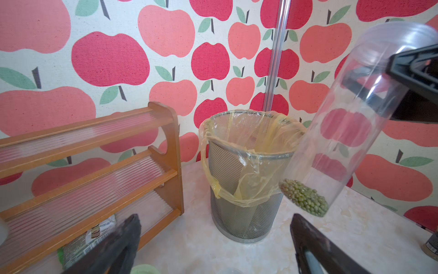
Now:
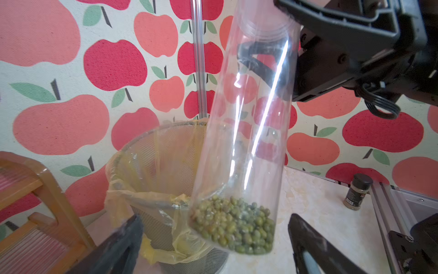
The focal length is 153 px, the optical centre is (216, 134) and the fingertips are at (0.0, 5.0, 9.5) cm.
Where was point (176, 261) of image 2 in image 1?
[233, 199]
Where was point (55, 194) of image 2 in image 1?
[175, 131]
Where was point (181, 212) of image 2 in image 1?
[250, 158]
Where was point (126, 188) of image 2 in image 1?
[214, 136]
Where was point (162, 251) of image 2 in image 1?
[225, 190]
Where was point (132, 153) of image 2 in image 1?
[215, 123]
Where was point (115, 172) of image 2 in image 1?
[208, 128]
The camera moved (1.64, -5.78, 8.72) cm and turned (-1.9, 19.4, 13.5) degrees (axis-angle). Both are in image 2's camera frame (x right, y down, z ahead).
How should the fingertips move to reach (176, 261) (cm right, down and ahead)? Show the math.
Match in image 1: (233, 199)
Lens distortion: small
Corrected for the turn = (233, 199) rotated by (1.9, -19.4, -13.5) degrees = (195, 194)
Disparity in y = 194 - 261 = -67 px
Pixels from centre = 194 - 134 = 60 px
Depth = (focal length * move down - pixels from centre * move ahead) / disparity = (153 * (-5.78) - 60 * 8.72) / (-67) = (-884.34 - 523.2) / (-67) = -1407.54 / (-67) = 21.0 cm
Right of the camera ≈ -5.4 cm
Down from the camera ≈ 16.3 cm
Offset = (right, down, depth) - fingertips = (-5.4, 16.3, 21.0) - (0.0, 5.0, 9.5) = (-5.4, 11.3, 11.5) cm
Between the fingers? no
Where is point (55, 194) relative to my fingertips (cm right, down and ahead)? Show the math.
Match in image 1: (175, 131)
Lens distortion: small
Corrected for the turn = (175, 131) rotated by (1.9, -19.4, -13.5) degrees = (112, 143)
Disparity in x = 112 - 55 = 57 px
Pixels from centre = 112 - 216 = -104 px
Depth = (focal length * move right - pixels from centre * move ahead) / disparity = (153 * 1.64 - (-104) * 8.72) / 57 = (250.92 - (-906.88)) / 57 = 1157.8 / 57 = 20.3 cm
Right of the camera ≈ -21.4 cm
Down from the camera ≈ 7.5 cm
Offset = (right, down, depth) - fingertips = (-21.4, 7.5, 20.3) - (0.0, 5.0, 9.5) = (-21.4, 2.5, 10.8) cm
Between the fingers? no
